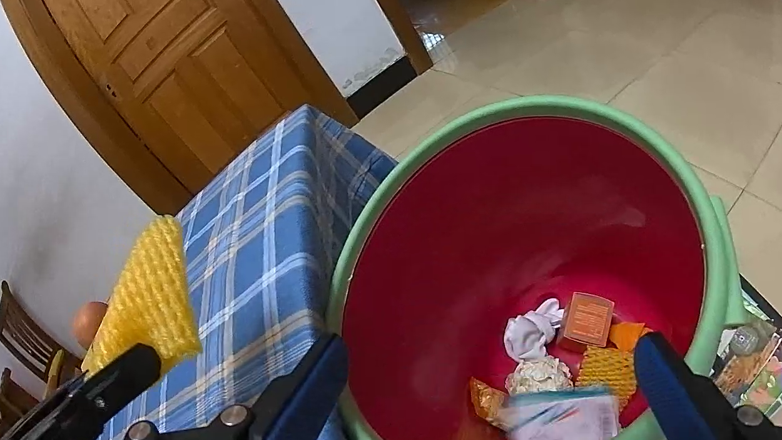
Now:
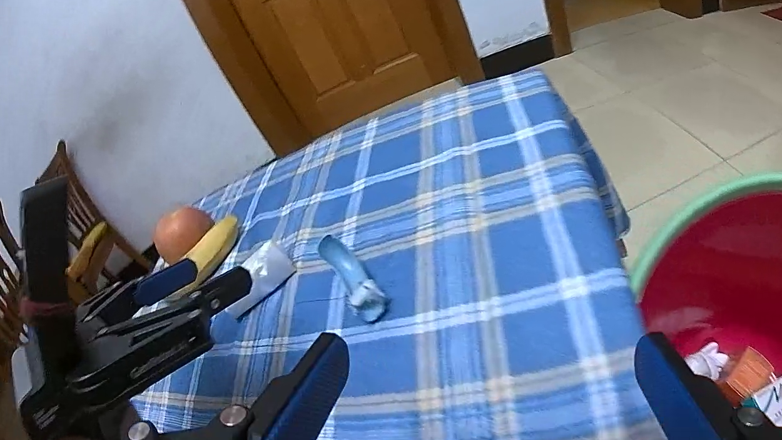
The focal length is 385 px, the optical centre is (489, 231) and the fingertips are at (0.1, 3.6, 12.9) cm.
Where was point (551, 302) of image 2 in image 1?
[256, 293]
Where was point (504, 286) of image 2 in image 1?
[237, 291]
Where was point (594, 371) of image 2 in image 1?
[271, 338]
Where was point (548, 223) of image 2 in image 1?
[266, 234]
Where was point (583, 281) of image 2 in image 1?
[275, 271]
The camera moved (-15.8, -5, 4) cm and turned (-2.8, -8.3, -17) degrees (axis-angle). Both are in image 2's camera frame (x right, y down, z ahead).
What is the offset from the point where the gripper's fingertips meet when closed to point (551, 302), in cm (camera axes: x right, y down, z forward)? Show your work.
Match in image 1: (256, 293)
Lens distortion: too large to triangulate
Estimated depth: about 20.1 cm
Right of the camera = (x - centre x) * depth / focal length = (551 - 489) * 20.1 / 385 = 3.2 cm
Down from the camera = (y - centre y) * depth / focal length = (302 - 231) * 20.1 / 385 = 3.7 cm
Offset = (right, down, depth) - fingertips = (3.2, 3.7, 20.1) - (0.1, 3.6, 12.9) = (3.1, 0.1, 7.2) cm
Between the fingers? no
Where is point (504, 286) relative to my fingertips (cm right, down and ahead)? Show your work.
Match in image 1: (237, 291)
Lens distortion: too large to triangulate
Estimated depth: about 21.7 cm
Right of the camera = (x - centre x) * depth / focal length = (504 - 489) * 21.7 / 385 = 0.8 cm
Down from the camera = (y - centre y) * depth / focal length = (286 - 231) * 21.7 / 385 = 3.1 cm
Offset = (right, down, depth) - fingertips = (0.8, 3.1, 21.7) - (0.1, 3.6, 12.9) = (0.7, -0.5, 8.8) cm
Between the fingers? no
